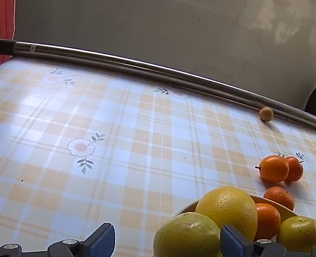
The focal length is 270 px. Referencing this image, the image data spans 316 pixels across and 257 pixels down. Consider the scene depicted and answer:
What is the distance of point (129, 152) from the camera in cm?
30.4

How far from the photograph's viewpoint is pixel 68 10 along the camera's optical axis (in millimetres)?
1327

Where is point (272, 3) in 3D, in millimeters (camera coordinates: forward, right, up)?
(1265, 605, 702)

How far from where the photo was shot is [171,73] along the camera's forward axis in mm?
486

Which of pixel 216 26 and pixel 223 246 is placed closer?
pixel 223 246

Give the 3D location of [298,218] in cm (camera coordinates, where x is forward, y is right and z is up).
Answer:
(22.0, 13.4, -8.1)

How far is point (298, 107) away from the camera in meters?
1.594

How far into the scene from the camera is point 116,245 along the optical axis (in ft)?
0.664

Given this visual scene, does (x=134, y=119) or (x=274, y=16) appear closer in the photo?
(x=134, y=119)

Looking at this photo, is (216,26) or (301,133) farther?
(216,26)

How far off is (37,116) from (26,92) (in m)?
0.068

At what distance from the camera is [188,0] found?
4.251 ft

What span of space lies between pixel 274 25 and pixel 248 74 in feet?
1.113

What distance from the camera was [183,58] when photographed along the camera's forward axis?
147.6 centimetres

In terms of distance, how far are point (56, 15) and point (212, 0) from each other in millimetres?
844

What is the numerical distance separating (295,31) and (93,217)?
5.062ft

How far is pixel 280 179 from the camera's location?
31.1cm

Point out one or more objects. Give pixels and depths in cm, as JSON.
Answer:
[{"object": "greenish pomelo", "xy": [188, 250], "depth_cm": 14.6}]
